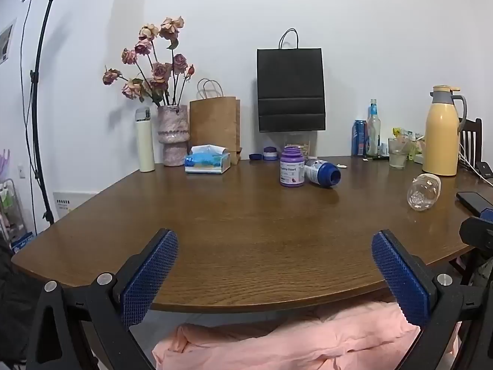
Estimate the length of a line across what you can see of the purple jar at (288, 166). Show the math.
Actual size ≈ 6.0 cm
Edges: (280, 166), (304, 166)
Size in the image = 304 - 280 = 24 px
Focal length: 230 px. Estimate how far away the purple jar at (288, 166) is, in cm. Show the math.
Depth = focal length * actual size / size in the image = 230 * 6.0 / 24 = 57.5 cm
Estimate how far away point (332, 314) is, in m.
0.257
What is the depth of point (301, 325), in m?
0.254
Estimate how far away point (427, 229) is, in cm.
32.2
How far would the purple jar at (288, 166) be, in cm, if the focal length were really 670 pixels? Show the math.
Depth = focal length * actual size / size in the image = 670 * 6.0 / 24 = 167.5 cm
